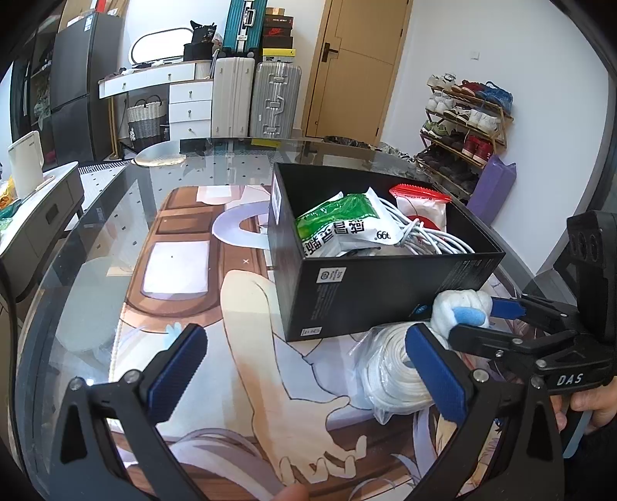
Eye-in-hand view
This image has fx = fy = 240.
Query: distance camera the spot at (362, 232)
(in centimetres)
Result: Approximately 13.6 centimetres.
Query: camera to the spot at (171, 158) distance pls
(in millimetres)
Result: Approximately 368 millimetres.
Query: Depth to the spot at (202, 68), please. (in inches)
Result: Approximately 46.6 inches.
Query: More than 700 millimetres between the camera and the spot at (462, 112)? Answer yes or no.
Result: Yes.
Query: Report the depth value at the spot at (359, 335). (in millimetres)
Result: Approximately 159 millimetres.
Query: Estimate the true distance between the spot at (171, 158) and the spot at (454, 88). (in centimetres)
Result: Approximately 172.8 centimetres.
